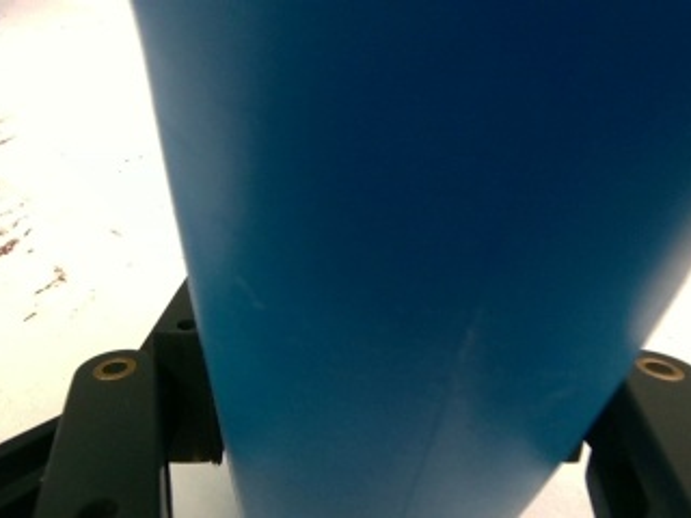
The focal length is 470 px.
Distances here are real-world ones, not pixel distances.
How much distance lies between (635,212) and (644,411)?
0.039m

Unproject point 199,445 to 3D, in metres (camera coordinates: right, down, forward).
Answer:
(-0.026, 0.034, 0.083)

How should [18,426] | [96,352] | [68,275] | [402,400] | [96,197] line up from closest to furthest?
[402,400] → [18,426] → [96,352] → [68,275] → [96,197]

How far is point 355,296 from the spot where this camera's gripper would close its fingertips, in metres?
0.067

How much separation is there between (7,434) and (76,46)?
321 millimetres

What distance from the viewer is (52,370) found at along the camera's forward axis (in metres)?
0.160

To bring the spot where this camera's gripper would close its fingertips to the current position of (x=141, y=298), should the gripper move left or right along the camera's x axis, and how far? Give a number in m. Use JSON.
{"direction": "left", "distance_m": 0.083}

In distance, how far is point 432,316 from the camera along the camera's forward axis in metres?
0.047

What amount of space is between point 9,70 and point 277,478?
373mm

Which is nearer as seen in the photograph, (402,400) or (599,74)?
(599,74)

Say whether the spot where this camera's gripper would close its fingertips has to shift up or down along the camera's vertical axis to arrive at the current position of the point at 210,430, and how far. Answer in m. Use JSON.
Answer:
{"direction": "down", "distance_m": 0.024}

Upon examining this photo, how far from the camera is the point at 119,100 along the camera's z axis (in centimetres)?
29.6

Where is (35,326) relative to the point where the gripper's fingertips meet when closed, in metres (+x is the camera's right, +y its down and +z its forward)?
(-0.119, 0.020, 0.058)

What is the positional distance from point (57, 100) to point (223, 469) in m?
0.271

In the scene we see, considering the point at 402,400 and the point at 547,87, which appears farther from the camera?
the point at 402,400

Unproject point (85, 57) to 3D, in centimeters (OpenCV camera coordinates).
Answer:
(-19.6, -15.2, 33.7)

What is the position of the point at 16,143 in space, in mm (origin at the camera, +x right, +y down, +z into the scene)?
(-189, -66, 254)

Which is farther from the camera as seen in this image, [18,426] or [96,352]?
[96,352]

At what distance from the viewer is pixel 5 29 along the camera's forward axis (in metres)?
0.363

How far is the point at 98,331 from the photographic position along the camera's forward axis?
0.173 meters

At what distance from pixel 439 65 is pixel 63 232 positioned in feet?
0.732

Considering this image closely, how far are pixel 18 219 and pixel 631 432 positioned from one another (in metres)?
0.247

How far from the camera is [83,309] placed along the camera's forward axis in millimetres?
179

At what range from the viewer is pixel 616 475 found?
71 millimetres

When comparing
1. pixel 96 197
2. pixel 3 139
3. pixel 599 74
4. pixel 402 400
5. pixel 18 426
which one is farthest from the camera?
pixel 3 139

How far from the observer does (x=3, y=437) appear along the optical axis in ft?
0.459

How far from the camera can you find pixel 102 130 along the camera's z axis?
27.0 cm
